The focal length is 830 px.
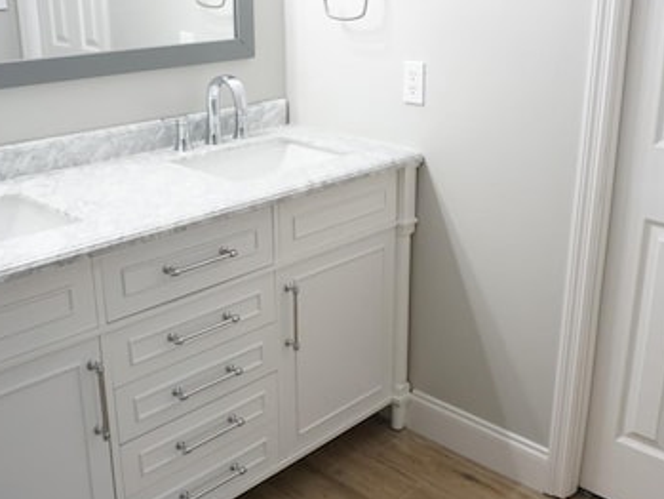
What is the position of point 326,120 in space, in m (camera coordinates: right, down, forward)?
(-0.02, -0.41, 2.62)

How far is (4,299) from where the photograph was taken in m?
1.57

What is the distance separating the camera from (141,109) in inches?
91.9

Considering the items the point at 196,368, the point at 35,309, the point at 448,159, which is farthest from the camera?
the point at 448,159

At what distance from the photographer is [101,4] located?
2197 millimetres

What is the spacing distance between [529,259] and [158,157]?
3.46ft

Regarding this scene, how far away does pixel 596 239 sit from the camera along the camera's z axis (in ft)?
6.78

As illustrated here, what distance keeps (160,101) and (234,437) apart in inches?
37.7

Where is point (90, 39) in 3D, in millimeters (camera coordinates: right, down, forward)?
(-630, -550, 2180)

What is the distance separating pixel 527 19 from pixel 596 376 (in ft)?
3.13

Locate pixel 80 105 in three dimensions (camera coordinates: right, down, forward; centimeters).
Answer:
(-66, -38, 219)

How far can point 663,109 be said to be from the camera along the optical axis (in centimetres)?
192

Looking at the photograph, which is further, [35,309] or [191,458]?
[191,458]

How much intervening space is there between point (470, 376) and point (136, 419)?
40.5 inches

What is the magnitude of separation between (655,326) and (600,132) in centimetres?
51

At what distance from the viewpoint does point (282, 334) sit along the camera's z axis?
2.17m

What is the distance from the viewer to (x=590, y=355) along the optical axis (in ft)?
7.17

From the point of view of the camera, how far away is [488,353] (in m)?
2.39

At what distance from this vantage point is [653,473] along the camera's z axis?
2.17 meters

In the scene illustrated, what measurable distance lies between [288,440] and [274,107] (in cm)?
104

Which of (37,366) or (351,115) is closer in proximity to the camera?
(37,366)

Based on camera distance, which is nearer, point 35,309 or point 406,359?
point 35,309

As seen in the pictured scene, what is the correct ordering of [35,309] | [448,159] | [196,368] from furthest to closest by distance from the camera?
[448,159], [196,368], [35,309]
